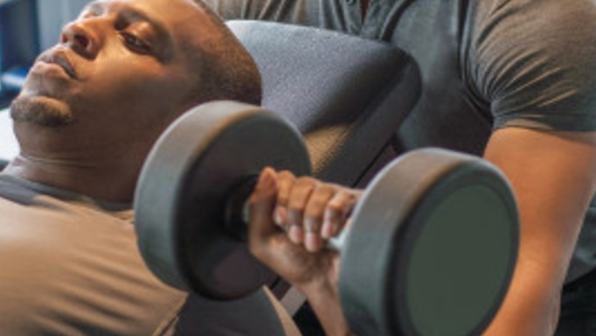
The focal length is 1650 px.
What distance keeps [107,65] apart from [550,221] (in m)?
0.48

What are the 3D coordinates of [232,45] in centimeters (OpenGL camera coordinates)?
(-7, 13, -172)

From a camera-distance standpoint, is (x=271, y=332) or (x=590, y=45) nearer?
(x=271, y=332)

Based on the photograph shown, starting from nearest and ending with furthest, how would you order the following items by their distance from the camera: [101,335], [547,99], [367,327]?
[367,327], [101,335], [547,99]

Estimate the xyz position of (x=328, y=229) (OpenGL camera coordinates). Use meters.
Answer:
(0.02, -0.05, -1.21)

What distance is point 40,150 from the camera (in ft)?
5.33

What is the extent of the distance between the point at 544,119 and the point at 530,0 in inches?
5.5

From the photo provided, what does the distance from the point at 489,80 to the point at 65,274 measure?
58cm

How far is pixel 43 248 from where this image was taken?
1.46 meters

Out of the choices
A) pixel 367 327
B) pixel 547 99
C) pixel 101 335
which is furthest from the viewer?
pixel 547 99

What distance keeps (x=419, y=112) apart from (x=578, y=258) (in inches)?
9.9

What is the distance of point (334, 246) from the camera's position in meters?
1.22

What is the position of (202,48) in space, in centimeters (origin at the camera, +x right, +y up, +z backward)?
(-10, 12, -169)

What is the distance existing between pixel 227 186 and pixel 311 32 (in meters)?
0.70

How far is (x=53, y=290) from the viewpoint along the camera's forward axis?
4.66 ft

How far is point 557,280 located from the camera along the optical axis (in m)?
1.69

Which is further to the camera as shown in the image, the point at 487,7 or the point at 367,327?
the point at 487,7

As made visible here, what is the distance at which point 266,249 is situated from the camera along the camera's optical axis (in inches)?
49.4

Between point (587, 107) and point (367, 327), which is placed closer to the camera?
point (367, 327)

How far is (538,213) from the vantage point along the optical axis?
5.55ft

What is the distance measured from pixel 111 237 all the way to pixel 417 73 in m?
0.51

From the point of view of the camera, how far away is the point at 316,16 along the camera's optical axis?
2028mm

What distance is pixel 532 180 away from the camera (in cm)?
171
